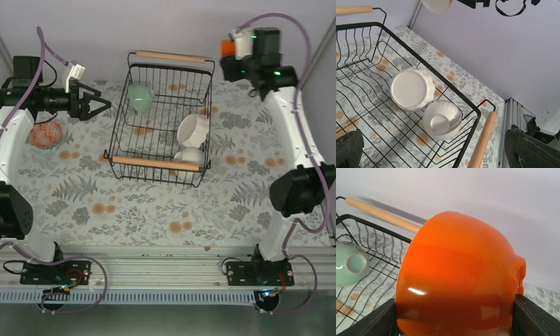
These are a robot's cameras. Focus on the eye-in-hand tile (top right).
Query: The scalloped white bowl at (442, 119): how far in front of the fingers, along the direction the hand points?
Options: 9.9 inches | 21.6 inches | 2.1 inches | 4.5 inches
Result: 9.9 inches
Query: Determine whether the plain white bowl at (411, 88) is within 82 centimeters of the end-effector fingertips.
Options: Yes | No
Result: Yes
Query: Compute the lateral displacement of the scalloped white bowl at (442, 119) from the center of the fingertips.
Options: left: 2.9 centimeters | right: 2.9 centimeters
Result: right: 2.9 centimeters
